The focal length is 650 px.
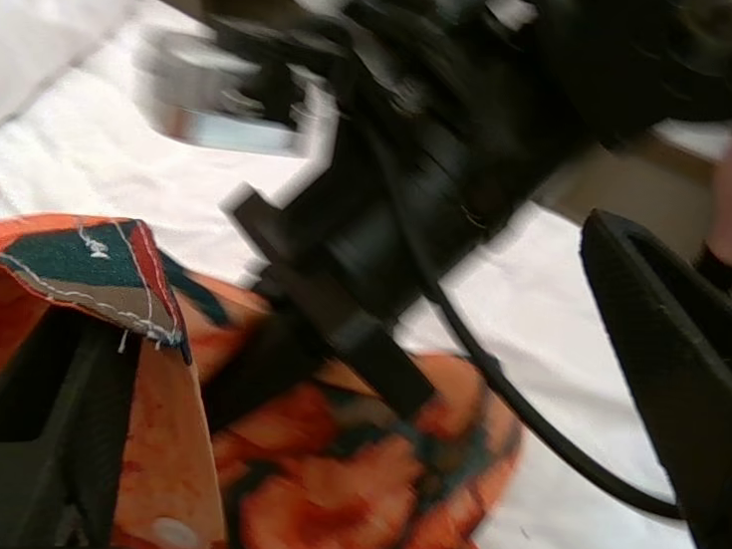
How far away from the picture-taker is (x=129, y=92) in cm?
86.4

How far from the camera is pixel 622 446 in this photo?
51.5 centimetres

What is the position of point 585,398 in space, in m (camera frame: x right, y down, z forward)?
(0.177, 0.101, 0.544)

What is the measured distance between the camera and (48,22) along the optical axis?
84.2cm

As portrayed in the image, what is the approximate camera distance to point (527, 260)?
0.652 meters

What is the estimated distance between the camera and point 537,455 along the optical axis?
504 mm

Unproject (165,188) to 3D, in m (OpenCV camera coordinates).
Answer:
(-0.226, -0.097, 0.717)

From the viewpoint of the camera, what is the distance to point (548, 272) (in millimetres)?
642

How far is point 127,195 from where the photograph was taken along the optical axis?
0.707 metres

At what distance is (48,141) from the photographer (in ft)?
2.565
